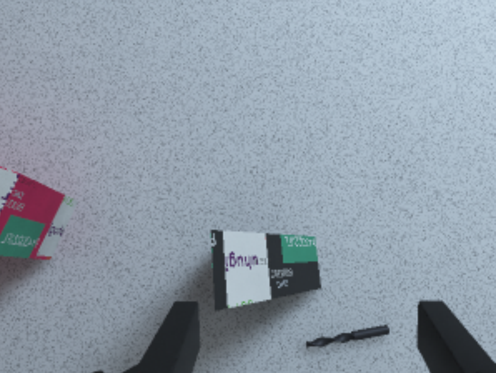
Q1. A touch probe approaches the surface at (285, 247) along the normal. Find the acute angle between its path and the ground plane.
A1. roughly 33°

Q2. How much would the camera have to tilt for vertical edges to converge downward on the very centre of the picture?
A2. roughly 11°

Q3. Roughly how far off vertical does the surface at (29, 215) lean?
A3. roughly 0°

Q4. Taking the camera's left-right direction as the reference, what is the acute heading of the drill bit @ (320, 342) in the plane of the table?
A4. roughly 8°

